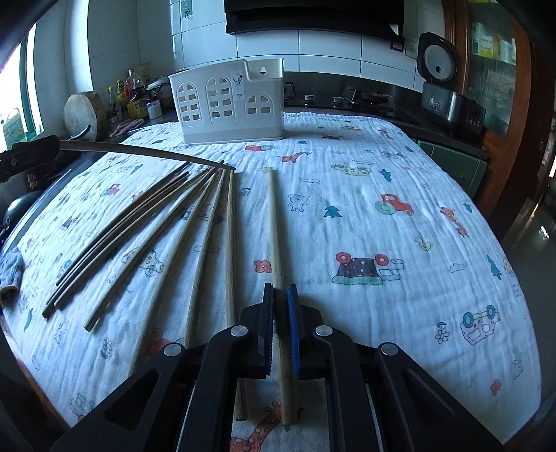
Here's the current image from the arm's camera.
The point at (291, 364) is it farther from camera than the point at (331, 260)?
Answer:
Nope.
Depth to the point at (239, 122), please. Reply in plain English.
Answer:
Around 31.0 cm.
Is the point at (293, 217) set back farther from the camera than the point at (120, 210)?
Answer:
Nope.
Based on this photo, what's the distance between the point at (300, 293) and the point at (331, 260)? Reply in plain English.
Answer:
Roughly 3.4 cm in a straight line.
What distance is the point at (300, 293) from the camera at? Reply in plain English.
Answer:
13.1 cm.
